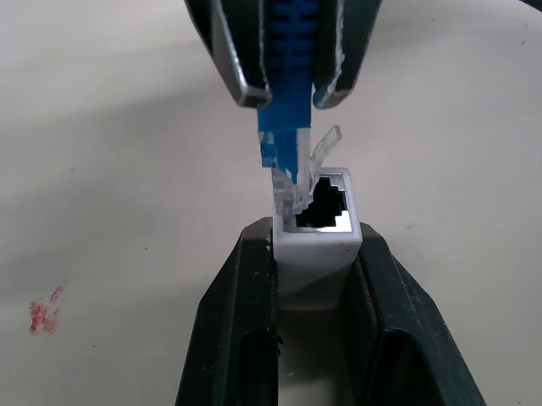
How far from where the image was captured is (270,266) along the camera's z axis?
0.228 feet

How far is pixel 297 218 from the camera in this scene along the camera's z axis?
7.4cm

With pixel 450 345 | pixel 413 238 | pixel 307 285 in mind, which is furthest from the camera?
pixel 413 238

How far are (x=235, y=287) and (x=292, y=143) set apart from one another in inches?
1.17

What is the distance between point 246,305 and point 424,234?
0.218 feet

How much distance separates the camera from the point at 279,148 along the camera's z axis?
6.2 centimetres

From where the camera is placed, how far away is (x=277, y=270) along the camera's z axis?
0.075 metres

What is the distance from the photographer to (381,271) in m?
0.068

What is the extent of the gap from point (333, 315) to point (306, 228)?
2.9 centimetres

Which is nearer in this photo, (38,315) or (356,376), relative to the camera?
(356,376)

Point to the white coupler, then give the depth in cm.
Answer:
[315, 233], 7.1 cm

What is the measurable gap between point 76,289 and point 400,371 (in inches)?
3.51

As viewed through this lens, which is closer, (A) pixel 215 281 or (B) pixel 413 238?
(A) pixel 215 281

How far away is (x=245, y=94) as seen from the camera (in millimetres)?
54

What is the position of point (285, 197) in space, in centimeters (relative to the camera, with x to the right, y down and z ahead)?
(0.3, -0.1, 6.8)

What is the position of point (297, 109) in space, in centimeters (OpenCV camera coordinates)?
(0.5, -1.7, 6.0)

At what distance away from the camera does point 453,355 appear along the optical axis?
58 millimetres

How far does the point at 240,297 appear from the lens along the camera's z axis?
0.063m
